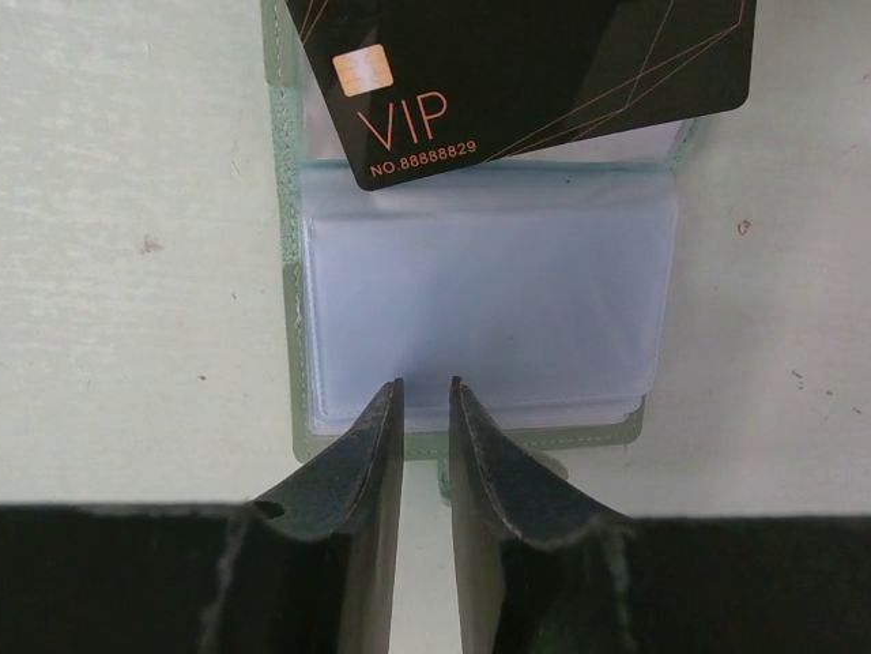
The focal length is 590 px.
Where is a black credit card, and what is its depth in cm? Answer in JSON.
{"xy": [463, 82], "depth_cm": 12.2}
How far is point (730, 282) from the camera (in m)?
0.174
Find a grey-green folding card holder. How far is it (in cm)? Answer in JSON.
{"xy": [312, 228], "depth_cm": 13.5}
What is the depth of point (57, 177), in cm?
13.3
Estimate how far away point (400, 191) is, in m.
0.138
